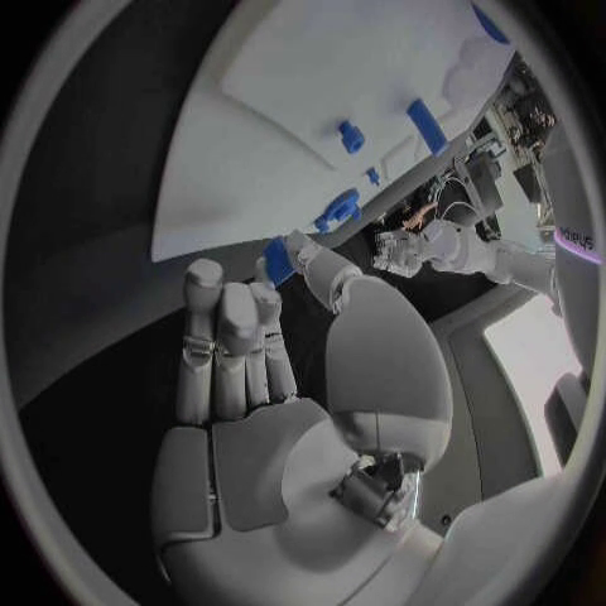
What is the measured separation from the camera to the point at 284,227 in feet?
0.727

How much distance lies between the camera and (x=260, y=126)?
0.069 meters

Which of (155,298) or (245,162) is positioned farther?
(155,298)

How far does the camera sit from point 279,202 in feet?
0.515

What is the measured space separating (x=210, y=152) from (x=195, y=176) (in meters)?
0.014

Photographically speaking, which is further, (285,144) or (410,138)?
(410,138)

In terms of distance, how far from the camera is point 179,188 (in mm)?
71

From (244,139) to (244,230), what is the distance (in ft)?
0.314

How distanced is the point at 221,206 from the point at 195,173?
38 mm

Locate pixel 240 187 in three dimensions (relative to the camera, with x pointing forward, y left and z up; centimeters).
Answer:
(10.4, 4.0, 6.4)

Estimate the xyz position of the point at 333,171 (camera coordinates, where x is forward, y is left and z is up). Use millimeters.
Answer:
(155, -37, 109)

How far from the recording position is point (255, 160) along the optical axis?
90 millimetres

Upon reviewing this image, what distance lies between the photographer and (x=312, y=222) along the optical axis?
0.269m

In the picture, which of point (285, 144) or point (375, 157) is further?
point (375, 157)

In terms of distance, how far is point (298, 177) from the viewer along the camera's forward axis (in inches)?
5.29

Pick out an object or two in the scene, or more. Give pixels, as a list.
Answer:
- board (317, 76)

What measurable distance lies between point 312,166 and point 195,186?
97 millimetres

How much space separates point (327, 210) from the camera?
0.801 feet
